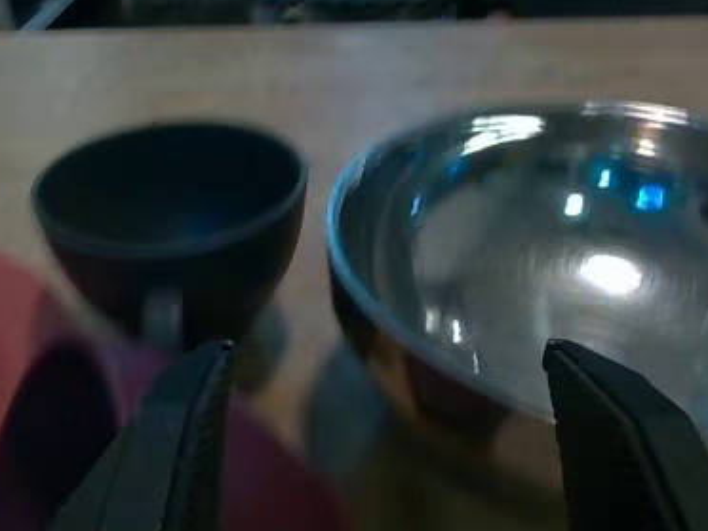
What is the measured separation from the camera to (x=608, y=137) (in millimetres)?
277

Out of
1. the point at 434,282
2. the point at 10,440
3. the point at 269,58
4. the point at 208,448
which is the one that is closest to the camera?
the point at 208,448

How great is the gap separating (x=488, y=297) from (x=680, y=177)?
0.081 metres

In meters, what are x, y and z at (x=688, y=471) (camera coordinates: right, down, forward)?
(0.032, 0.020, 0.078)

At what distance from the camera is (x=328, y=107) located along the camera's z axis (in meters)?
0.473

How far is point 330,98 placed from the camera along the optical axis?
1.591 feet

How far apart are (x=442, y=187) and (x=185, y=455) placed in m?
0.199

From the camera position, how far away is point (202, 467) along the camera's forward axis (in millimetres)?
83

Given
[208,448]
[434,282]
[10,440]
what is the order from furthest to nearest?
[434,282]
[10,440]
[208,448]

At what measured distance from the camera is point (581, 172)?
10.95 inches

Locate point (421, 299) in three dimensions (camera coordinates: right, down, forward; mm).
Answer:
(21, 11, 246)

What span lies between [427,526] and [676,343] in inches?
3.76

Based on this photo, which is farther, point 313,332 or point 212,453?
point 313,332

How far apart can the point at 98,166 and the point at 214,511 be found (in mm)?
212

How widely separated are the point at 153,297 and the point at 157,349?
0.015 metres

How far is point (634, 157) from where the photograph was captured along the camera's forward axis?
0.276 meters

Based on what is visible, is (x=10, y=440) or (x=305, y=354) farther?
(x=305, y=354)

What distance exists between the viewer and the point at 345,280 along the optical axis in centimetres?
19.8

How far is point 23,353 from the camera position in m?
0.266

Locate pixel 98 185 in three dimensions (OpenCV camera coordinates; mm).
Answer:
(-93, -29, 274)

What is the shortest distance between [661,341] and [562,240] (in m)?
0.047

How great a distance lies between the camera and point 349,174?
0.242 m
